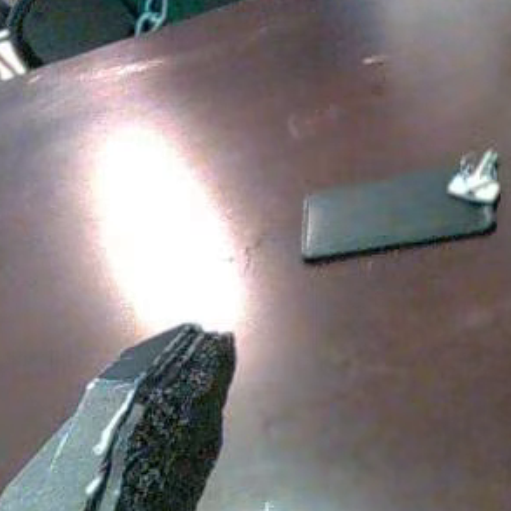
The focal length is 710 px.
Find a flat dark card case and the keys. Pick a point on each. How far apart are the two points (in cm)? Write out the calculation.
Flat dark card case: pixel (395, 213), depth ~ 38.8 cm
Keys: pixel (476, 177), depth ~ 39.6 cm
Offset in the image plane ~ 5.1 cm
Depth offset = 39.6 - 38.8 = 0.8 cm
Distance = sqrt(offset in the image plane**2 + depth offset**2) = sqrt(5.1**2 + 0.8**2) = 5.2 cm
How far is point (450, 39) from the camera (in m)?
0.57
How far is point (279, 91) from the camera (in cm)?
56.4
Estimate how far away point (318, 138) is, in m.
0.48
